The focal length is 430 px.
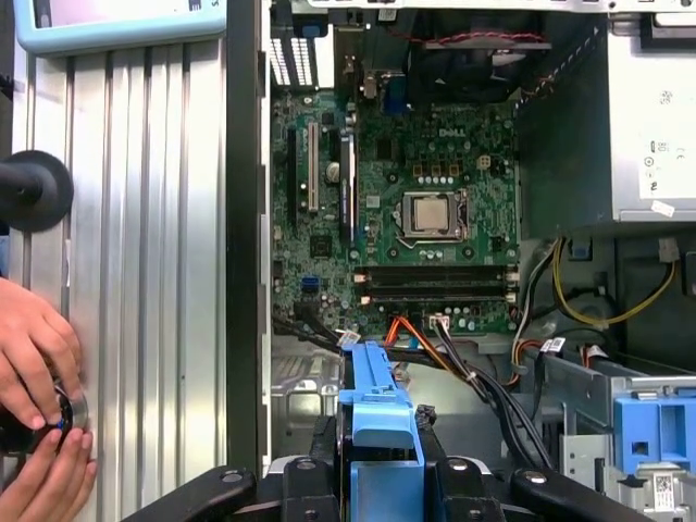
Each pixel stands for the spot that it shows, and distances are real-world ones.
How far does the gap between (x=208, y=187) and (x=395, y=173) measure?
19.2 centimetres

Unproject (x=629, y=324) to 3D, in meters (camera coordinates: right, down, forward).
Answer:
(0.274, 0.057, 0.416)

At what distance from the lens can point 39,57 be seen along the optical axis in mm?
426

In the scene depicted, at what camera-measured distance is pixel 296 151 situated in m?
0.42

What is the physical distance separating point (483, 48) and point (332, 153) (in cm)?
17.6

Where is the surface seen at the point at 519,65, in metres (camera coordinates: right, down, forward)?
(0.132, -0.154, 0.328)

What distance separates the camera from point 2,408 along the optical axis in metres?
0.38

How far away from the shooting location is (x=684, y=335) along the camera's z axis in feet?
1.14

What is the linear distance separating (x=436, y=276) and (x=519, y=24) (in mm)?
221

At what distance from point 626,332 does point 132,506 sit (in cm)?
52.6

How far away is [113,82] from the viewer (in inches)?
17.44

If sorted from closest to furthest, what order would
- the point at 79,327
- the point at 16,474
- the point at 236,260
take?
the point at 236,260 → the point at 16,474 → the point at 79,327

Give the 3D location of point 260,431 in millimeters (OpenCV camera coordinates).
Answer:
(-55, 103, 268)

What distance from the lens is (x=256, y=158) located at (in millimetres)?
271

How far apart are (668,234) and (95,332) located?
1.779ft

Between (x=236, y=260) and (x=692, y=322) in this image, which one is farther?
(x=692, y=322)

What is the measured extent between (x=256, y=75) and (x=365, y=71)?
15.1 cm

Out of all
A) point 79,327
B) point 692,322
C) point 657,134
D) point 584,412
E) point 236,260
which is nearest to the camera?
point 236,260

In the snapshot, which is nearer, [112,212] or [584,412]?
[584,412]

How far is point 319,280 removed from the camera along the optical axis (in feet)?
1.38

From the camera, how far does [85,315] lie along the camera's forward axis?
43.7 centimetres

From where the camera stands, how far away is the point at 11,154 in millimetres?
446

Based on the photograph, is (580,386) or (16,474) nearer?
(580,386)
